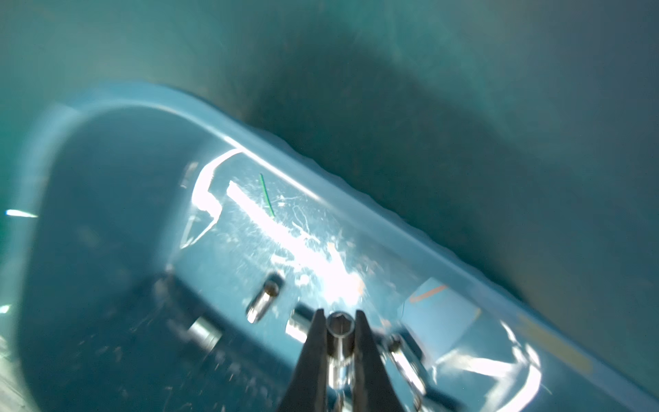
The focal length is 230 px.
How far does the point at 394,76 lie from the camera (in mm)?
110

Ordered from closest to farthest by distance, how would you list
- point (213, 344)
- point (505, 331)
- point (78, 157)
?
point (78, 157), point (505, 331), point (213, 344)

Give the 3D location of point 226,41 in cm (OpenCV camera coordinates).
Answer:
(-5.2, -7.5, 11.7)

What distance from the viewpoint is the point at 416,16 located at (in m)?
0.104

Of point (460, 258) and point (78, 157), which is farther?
point (460, 258)

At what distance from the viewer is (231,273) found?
14.4cm

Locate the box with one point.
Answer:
(249, 137)

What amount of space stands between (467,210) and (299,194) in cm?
8.8

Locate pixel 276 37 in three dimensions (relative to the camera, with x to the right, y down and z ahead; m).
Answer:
(-0.025, -0.074, 0.114)

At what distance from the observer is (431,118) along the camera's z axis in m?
0.111

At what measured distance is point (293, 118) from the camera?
121mm

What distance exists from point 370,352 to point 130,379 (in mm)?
134

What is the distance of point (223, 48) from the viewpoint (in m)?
0.118

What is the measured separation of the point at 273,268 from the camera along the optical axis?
13.9cm

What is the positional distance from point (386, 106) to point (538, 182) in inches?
3.16

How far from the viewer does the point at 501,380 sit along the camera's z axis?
131 millimetres

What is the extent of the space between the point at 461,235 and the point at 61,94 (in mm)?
242

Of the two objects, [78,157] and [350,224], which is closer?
[78,157]
